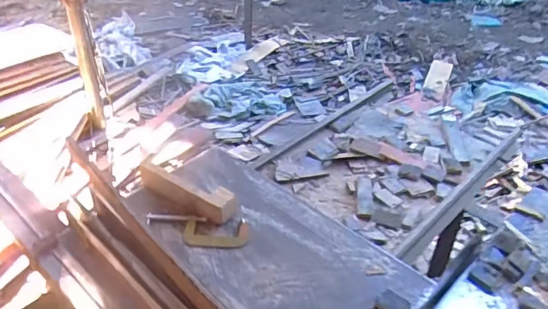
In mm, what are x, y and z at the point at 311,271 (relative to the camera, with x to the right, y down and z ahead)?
(81, 250, 1030)

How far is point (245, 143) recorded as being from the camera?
2.554 metres

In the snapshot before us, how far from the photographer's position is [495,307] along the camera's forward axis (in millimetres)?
969

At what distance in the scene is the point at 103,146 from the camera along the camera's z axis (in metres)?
2.502

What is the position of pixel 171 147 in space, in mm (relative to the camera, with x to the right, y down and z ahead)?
(-519, -36, 2444)

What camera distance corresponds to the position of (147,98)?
287.1 centimetres

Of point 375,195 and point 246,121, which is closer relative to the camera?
point 375,195

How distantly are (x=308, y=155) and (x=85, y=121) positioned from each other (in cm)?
149.1

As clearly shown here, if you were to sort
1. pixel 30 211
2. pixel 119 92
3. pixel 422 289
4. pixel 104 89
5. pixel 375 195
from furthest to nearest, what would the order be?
pixel 119 92
pixel 104 89
pixel 375 195
pixel 30 211
pixel 422 289

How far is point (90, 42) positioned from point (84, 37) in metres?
0.038

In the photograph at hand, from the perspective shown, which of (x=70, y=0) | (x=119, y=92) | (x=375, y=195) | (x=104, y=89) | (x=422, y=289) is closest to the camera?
(x=422, y=289)

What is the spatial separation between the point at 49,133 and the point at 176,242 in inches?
66.43

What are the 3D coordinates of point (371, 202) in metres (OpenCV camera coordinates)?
(0.262, 0.129, 1.297)

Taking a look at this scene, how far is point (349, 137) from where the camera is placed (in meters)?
1.511

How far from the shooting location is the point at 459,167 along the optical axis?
1.417 m

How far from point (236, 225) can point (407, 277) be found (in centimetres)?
39.4

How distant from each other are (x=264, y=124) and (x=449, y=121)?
1329 millimetres

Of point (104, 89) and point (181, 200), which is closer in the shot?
point (181, 200)

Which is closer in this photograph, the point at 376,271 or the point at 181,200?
the point at 376,271

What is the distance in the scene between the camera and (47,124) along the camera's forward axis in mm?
2454

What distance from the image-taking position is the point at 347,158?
1.476 meters

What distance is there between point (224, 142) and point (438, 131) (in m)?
1.248

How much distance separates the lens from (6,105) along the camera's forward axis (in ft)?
7.849
